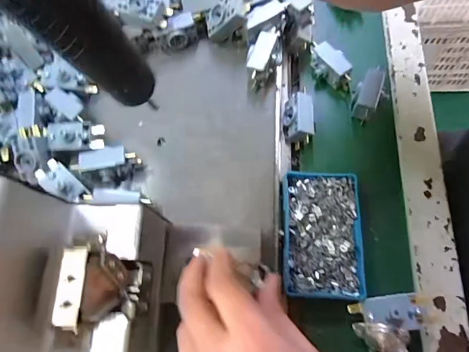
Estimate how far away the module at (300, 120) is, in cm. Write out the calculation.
Opposite edges: (296, 92), (299, 142)
Real size ≈ 5.4 cm
Size in pixels = √((299 − 296)² + (142 − 92)²) = 50 px
Focal length ≈ 330 px
Depth = focal length × real size ÷ size in pixels = 330 × 5.4 ÷ 50 = 35.6 cm
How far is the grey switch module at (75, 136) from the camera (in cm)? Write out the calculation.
Opposite edges: (46, 132), (104, 132)
Real size ≈ 6.0 cm
Size in pixels = 104 − 46 = 58 px
Depth = focal length × real size ÷ size in pixels = 330 × 6.0 ÷ 58 = 34.1 cm
